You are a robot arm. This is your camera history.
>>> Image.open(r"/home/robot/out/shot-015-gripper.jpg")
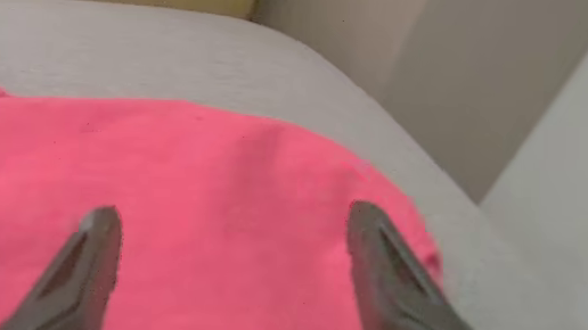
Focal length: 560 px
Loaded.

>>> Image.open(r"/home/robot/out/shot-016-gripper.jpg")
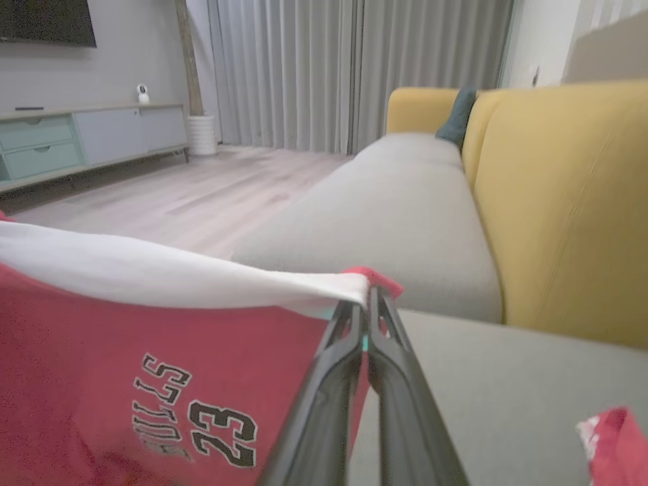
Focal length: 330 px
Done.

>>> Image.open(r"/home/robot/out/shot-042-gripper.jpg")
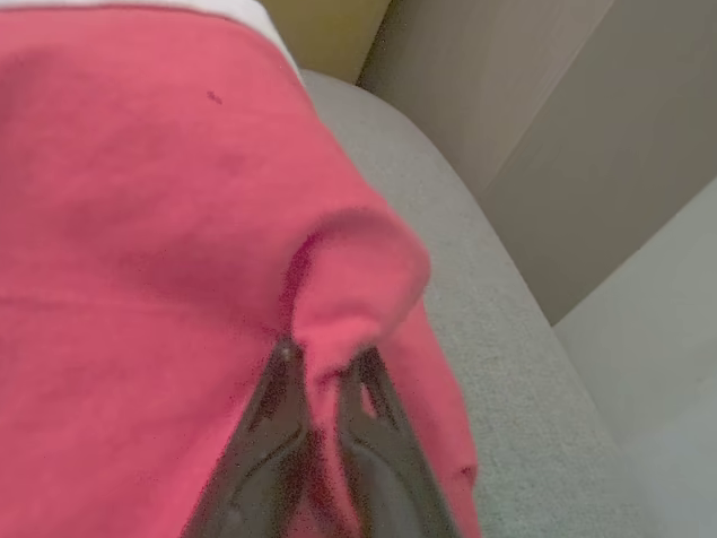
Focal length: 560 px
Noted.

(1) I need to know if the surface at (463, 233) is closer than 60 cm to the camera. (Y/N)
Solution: Y
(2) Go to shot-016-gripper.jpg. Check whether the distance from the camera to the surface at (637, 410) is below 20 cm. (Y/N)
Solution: N
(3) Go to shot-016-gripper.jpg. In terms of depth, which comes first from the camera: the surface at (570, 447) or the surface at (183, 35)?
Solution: The surface at (570, 447) is closer to the camera.
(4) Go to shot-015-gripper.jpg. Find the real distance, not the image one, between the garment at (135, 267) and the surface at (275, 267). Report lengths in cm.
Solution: About 4.4 cm, straight-line.
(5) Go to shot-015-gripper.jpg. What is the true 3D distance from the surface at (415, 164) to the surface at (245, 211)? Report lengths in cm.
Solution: I get 16.4 cm.
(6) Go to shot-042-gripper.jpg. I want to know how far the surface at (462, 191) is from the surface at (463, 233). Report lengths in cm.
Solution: I'd say 5.4 cm.
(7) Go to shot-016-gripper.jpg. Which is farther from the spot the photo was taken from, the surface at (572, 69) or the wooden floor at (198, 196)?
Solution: The wooden floor at (198, 196) is farther.
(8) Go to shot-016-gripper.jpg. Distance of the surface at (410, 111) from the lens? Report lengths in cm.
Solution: Approximately 260.4 cm.
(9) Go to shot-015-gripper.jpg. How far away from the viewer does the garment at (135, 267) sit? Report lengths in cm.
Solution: 16.0 cm, roughly.
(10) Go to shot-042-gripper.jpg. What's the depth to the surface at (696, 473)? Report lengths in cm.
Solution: Approximately 51.3 cm.
